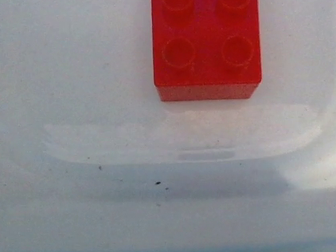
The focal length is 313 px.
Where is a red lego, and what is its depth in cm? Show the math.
Location: (206, 35)
Edges: (153, 36), (258, 32)
Size in the image = sqrt((258 - 153)^2 + (36 - 32)^2) = 105 px
True size ≈ 3.1 cm
Distance from the camera = focal length * true size / size in the image = 313 * 3.1 / 105 = 9.2 cm
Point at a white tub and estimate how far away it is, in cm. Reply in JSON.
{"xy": [104, 171], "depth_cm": 11.3}
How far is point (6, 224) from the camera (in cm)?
11.2
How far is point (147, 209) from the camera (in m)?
0.11
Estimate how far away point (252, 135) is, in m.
0.11
